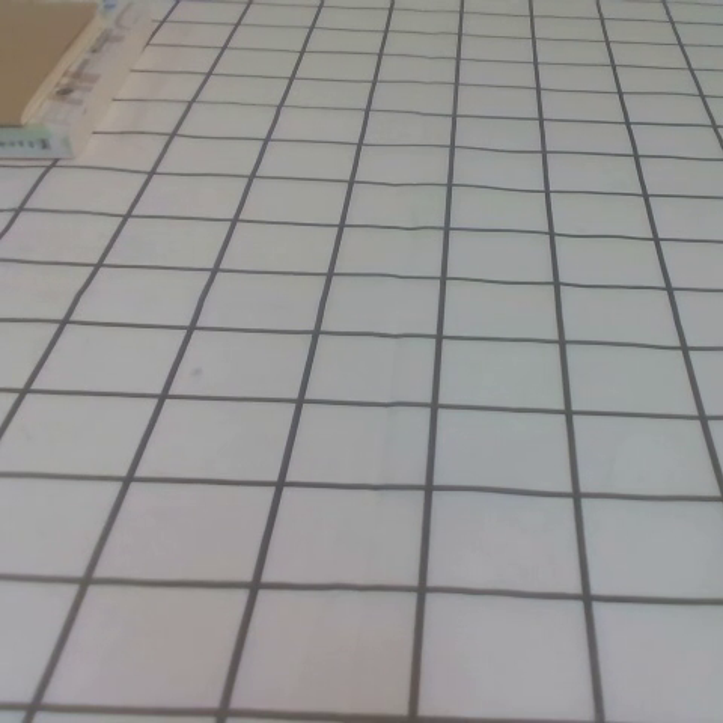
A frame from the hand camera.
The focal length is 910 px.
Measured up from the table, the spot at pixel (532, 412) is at 0 millimeters.
